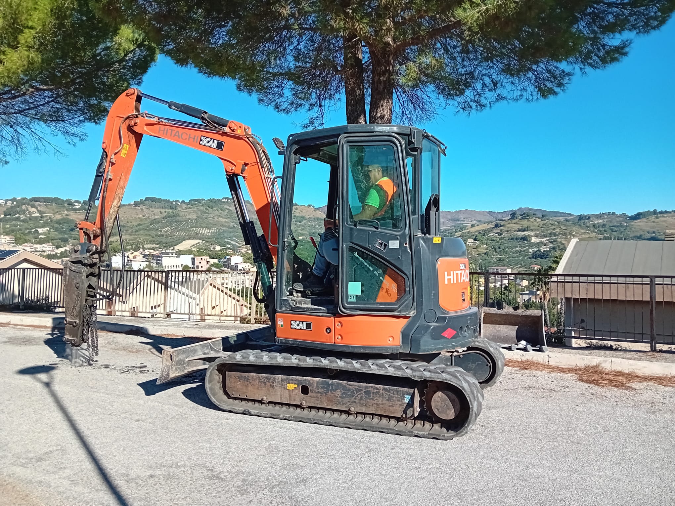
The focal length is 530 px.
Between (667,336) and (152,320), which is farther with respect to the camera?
(152,320)

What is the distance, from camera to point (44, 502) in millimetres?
3449

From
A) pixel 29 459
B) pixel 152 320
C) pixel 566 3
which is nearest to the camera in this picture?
pixel 29 459

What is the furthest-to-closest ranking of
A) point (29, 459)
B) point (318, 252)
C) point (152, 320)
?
point (152, 320) > point (318, 252) > point (29, 459)

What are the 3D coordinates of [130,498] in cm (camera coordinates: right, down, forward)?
(-137, 163, 352)

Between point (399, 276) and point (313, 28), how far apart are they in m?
5.58

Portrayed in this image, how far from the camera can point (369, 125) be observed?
505 cm

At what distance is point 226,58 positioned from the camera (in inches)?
380

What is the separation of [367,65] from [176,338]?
6.55 metres

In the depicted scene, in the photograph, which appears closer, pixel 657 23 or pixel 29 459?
pixel 29 459

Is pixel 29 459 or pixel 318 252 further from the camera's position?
pixel 318 252

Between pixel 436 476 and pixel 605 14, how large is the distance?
8.55 m

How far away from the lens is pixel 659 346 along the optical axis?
10.9 metres

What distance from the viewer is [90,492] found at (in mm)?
3588

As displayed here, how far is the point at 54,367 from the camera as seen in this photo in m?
7.52

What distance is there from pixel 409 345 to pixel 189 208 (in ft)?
201

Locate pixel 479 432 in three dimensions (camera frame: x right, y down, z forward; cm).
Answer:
(132, 167, 492)

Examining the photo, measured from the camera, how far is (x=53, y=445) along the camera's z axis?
4480 millimetres

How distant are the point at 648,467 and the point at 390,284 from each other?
99.0 inches

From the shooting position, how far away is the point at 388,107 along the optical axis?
9438 mm

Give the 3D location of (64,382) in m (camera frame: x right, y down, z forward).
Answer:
(-3.43, 1.63, 6.67)

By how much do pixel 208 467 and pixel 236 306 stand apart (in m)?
8.84

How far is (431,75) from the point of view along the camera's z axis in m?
9.89
